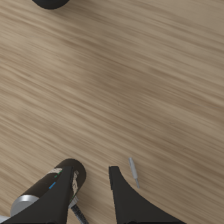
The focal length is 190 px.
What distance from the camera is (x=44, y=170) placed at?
336 millimetres

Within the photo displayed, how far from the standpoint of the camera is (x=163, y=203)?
309mm

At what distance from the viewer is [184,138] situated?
0.296m

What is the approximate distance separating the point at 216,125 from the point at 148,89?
0.348ft

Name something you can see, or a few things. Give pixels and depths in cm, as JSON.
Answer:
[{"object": "plug", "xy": [134, 170], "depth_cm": 30.3}, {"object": "bolt", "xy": [78, 212], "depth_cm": 31.4}]

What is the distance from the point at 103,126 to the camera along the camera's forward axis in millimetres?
313

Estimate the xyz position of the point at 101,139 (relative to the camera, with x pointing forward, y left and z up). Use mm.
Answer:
(315, 18, -46)

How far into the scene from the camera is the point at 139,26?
292 millimetres

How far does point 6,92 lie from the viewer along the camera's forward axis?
13.18 inches

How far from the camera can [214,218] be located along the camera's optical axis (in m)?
0.299

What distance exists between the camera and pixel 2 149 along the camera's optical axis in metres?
0.347

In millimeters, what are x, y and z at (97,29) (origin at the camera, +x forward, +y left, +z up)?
(301, 23, 128)
